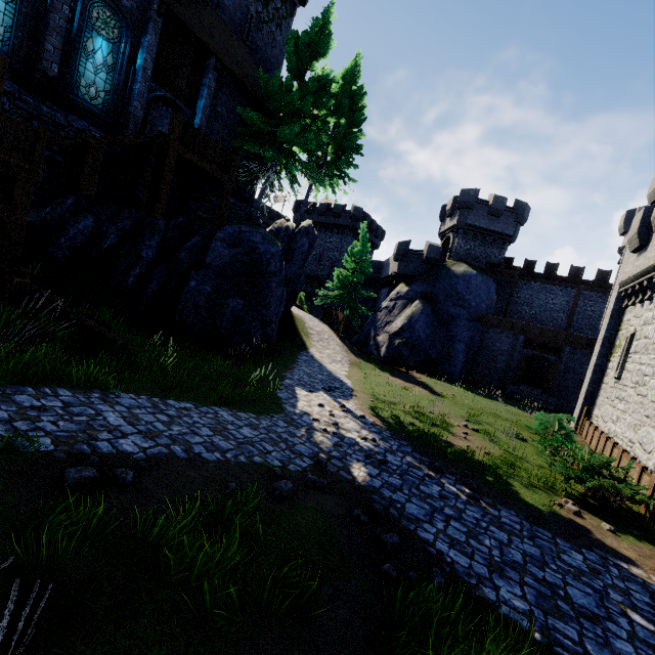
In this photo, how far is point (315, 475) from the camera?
22.4 ft

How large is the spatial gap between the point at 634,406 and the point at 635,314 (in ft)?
17.4

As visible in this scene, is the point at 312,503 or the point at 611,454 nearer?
the point at 312,503

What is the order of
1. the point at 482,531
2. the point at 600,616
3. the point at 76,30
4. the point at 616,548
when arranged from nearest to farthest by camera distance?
the point at 600,616
the point at 482,531
the point at 616,548
the point at 76,30

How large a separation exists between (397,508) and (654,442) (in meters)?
9.91

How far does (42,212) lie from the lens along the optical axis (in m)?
11.0

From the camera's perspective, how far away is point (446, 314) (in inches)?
1110

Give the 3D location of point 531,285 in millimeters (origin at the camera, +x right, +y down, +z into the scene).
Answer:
(19989, -4158, 32062)

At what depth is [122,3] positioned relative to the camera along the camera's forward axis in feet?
41.9

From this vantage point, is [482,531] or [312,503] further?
[482,531]

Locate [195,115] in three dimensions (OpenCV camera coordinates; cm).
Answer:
(-654, -1057, 1630)

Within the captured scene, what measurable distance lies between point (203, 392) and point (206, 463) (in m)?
4.20

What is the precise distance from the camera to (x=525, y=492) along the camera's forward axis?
8781 millimetres

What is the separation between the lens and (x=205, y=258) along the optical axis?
15375 millimetres

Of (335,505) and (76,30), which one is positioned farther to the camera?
(76,30)

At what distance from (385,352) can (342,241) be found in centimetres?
2418

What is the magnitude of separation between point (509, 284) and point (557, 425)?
71.4 feet

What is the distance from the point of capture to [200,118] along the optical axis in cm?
1617

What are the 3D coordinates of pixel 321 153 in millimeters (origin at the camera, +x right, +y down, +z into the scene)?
(-377, -11697, 21953)

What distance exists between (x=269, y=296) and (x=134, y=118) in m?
9.36

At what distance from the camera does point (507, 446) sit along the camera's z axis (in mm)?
12531

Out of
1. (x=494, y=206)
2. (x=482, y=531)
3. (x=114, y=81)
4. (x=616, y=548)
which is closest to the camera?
(x=482, y=531)

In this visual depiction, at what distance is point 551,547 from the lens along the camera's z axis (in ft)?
21.4
